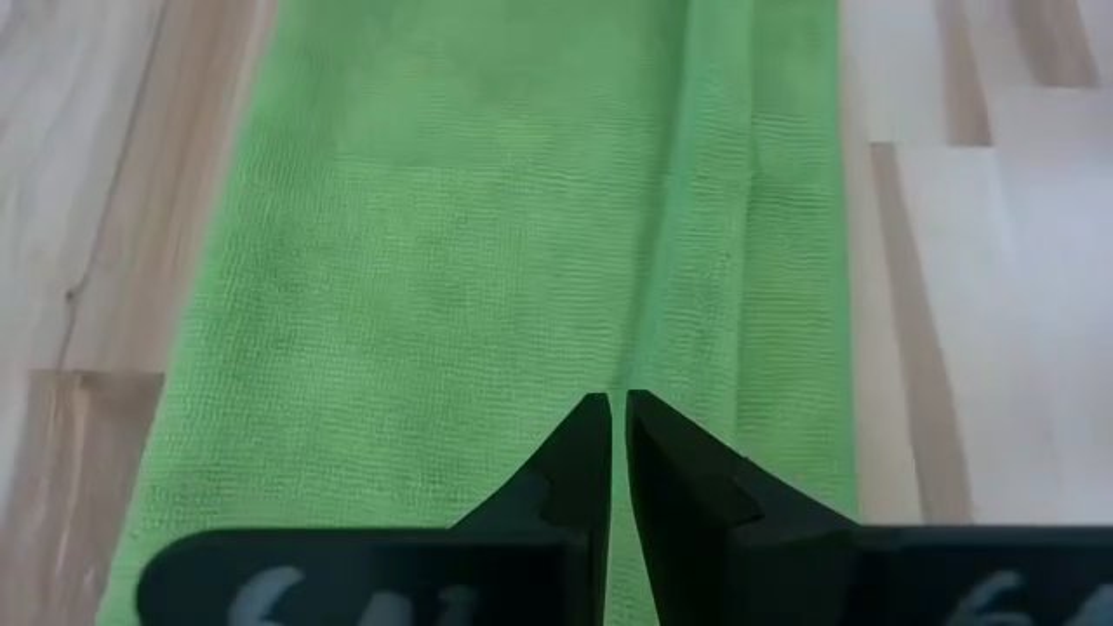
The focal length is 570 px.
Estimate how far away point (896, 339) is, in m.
0.172
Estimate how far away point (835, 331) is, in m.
0.172
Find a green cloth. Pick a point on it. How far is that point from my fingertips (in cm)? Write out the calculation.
Where the fingertips would meet: pixel (614, 418), depth: about 11.0 cm
Green cloth: pixel (527, 223), depth: about 18.1 cm
Ahead = object depth - fingertip depth = 18.1 - 11.0 = 7.1 cm
Right of the fingertips: about -2.1 cm
Down from the fingertips: about -5.0 cm
Distance = sqrt(ahead^2 + right^2 + down^2) = sqrt(7.1^2 + (-2.1)^2 + (-5.0)^2) = 8.9 cm
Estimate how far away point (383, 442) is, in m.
0.160
